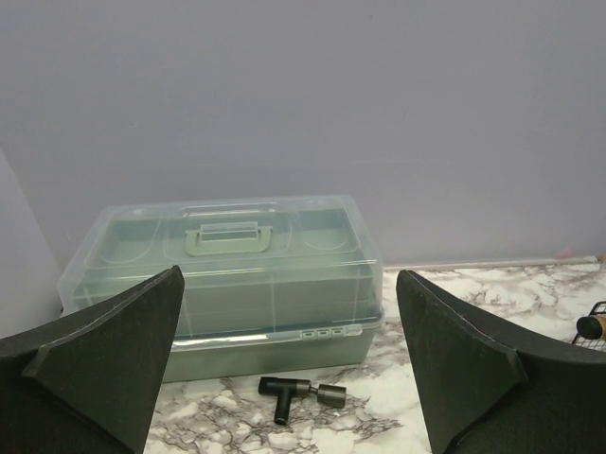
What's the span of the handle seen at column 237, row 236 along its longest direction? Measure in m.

0.114

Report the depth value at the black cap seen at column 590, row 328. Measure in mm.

445

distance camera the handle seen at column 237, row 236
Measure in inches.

20.2

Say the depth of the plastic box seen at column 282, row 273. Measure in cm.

46.2

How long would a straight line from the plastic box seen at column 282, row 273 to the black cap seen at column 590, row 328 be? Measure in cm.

38.0

